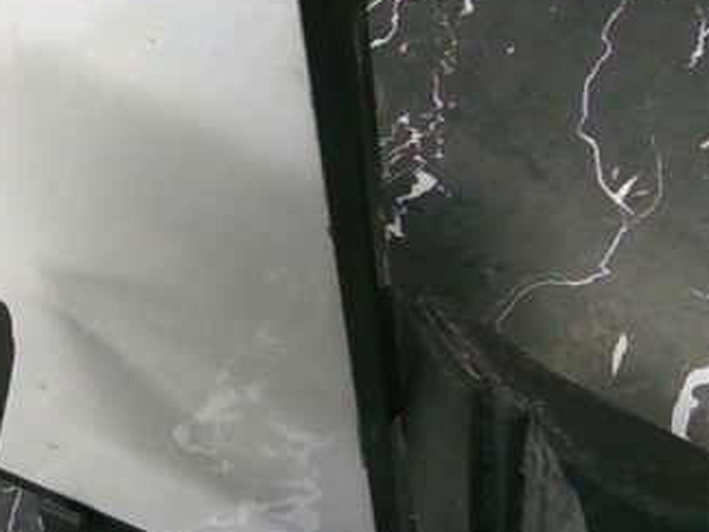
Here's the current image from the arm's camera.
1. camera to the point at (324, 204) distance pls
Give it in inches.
In camera coordinates, the point at (324, 204) has a depth of 4.9 inches.
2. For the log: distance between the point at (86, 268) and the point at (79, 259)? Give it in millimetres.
The vector from the point at (86, 268) to the point at (79, 259) has a length of 2 millimetres.
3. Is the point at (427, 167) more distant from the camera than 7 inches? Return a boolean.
True
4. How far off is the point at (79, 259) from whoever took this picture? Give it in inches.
Seen from the camera, the point at (79, 259) lies at a depth of 6.3 inches.
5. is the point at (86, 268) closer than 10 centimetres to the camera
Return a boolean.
False
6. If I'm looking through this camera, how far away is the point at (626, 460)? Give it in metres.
The camera sees the point at (626, 460) at a depth of 0.085 metres.
